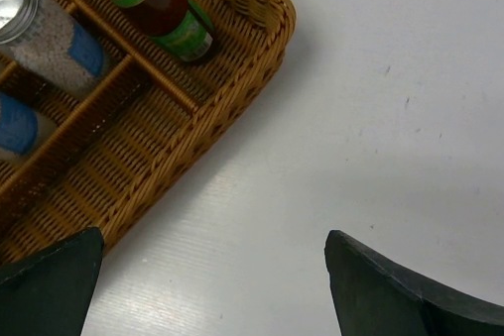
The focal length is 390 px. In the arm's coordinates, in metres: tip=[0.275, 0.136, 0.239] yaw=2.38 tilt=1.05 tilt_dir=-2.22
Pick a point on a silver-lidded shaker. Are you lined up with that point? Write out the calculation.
Silver-lidded shaker: at (3, 7)
Going straight down, the gripper lands at: (269, 248)
Offset right in the image ≈ -0.166 m
Offset up in the image ≈ 0.161 m
Image right, in the arm's axes = (cos(yaw), sin(yaw)) = (cos(2.38), sin(2.38)) = (-0.724, 0.690)
Image up, in the arm's axes = (-sin(yaw), cos(yaw)) = (-0.690, -0.724)
Move = offset right × image right + offset up × image up = -0.166 × (-0.724, 0.690) + 0.161 × (-0.690, -0.724) = (0.009, -0.231) m
Target = tip + move = (0.275, 0.136) + (0.009, -0.231) = (0.284, -0.095) m
Length of the move = √(0.009² + (-0.231)²) = 0.231 m
Lined up (within 0.02 m)? 0.231 ≥ 0.02, so no
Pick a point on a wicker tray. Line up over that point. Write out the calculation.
Wicker tray: at (100, 175)
Going straight down, the gripper lands at: (269, 248)
Offset right in the image ≈ -0.170 m
Offset up in the image ≈ 0.073 m
Image right, in the arm's axes = (cos(yaw), sin(yaw)) = (cos(2.38), sin(2.38)) = (-0.724, 0.690)
Image up, in the arm's axes = (-sin(yaw), cos(yaw)) = (-0.690, -0.724)
Move = offset right × image right + offset up × image up = -0.170 × (-0.724, 0.690) + 0.073 × (-0.690, -0.724) = (0.073, -0.170) m
Target = tip + move = (0.275, 0.136) + (0.073, -0.170) = (0.348, -0.034) m
Length of the move = √(0.073² + (-0.170)²) = 0.185 m
Lined up before moving (within 0.02 m)? 0.185 ≥ 0.02, so no
